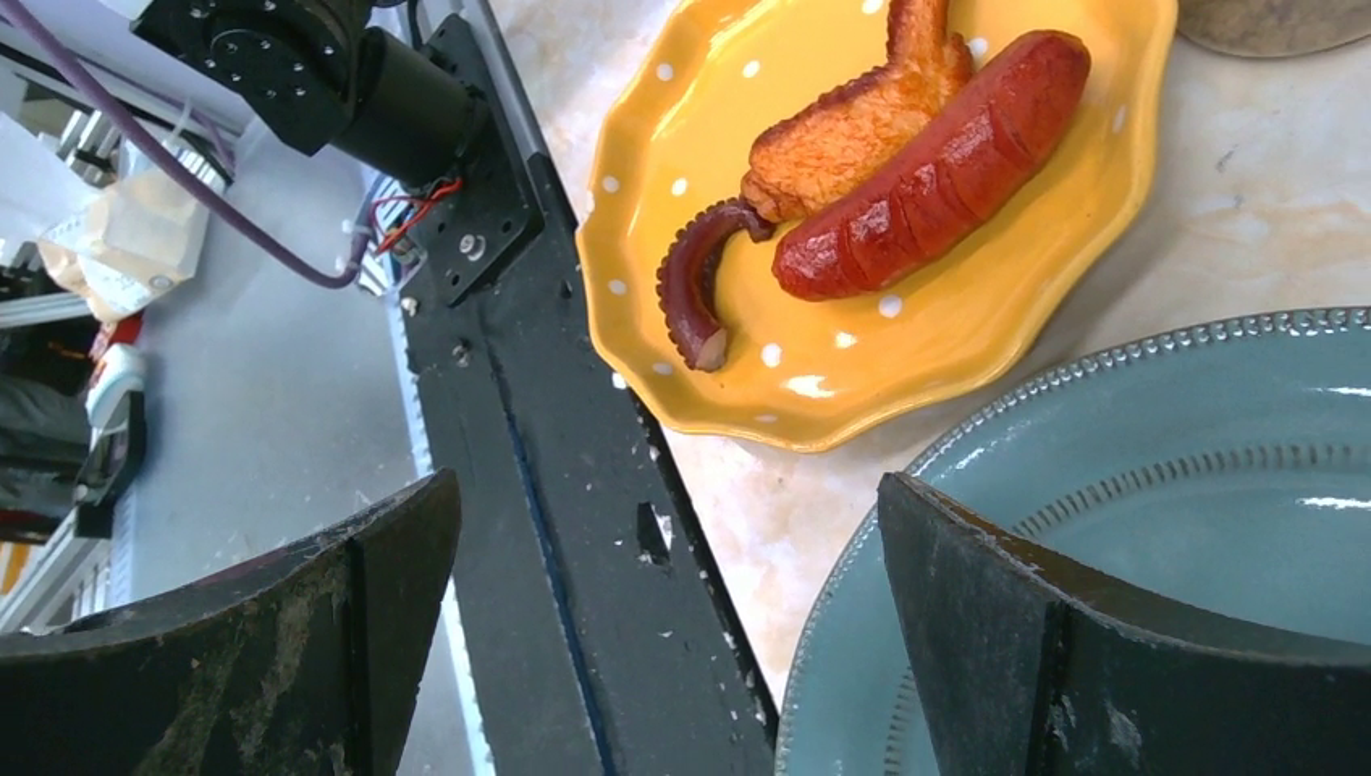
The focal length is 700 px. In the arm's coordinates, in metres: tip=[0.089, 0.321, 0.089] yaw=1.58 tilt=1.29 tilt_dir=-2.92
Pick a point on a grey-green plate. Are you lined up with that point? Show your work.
Grey-green plate: at (1172, 456)
Spot straight below the gripper: (827, 536)
Error right in the image ≈ 0.090 m
Error up in the image ≈ 0.007 m
Image right, in the arm's axes = (cos(yaw), sin(yaw)) = (cos(1.58), sin(1.58)) = (-0.009, 1.000)
Image up, in the arm's axes = (-sin(yaw), cos(yaw)) = (-1.000, -0.009)
Move = error right · image right + error up · image up = 0.090 · (-0.009, 1.000) + 0.007 · (-1.000, -0.009) = (-0.008, 0.090) m
New position = tip + move = (0.089, 0.321) + (-0.008, 0.090) = (0.081, 0.411) m
Distance to move = √((-0.008)² + 0.090²) = 0.090 m
Lined up (within 0.02 m)? 0.090 ≥ 0.02, so no
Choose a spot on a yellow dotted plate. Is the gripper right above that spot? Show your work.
Yellow dotted plate: at (844, 362)
Spot straight below the gripper: (827, 536)
Error right in the image ≈ 0.014 m
Error up in the image ≈ 0.050 m
Image right, in the arm's axes = (cos(yaw), sin(yaw)) = (cos(1.58), sin(1.58)) = (-0.009, 1.000)
Image up, in the arm's axes = (-sin(yaw), cos(yaw)) = (-1.000, -0.009)
Move = error right · image right + error up · image up = 0.014 · (-0.009, 1.000) + 0.050 · (-1.000, -0.009) = (-0.050, 0.014) m
New position = tip + move = (0.089, 0.321) + (-0.050, 0.014) = (0.039, 0.335) m
Distance to move = √((-0.050)² + 0.014²) = 0.052 m
Lined up (within 0.02 m)? 0.052 ≥ 0.02, so no
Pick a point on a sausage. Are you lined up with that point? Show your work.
Sausage: at (944, 185)
Spot straight below the gripper: (827, 536)
Error right in the image ≈ 0.056 m
Error up in the image ≈ 0.080 m
Image right, in the arm's axes = (cos(yaw), sin(yaw)) = (cos(1.58), sin(1.58)) = (-0.009, 1.000)
Image up, in the arm's axes = (-sin(yaw), cos(yaw)) = (-1.000, -0.009)
Move = error right · image right + error up · image up = 0.056 · (-0.009, 1.000) + 0.080 · (-1.000, -0.009) = (-0.081, 0.055) m
New position = tip + move = (0.089, 0.321) + (-0.081, 0.055) = (0.008, 0.376) m
Distance to move = √((-0.081)² + 0.055²) = 0.098 m
Lined up (within 0.02 m)? 0.098 ≥ 0.02, so no
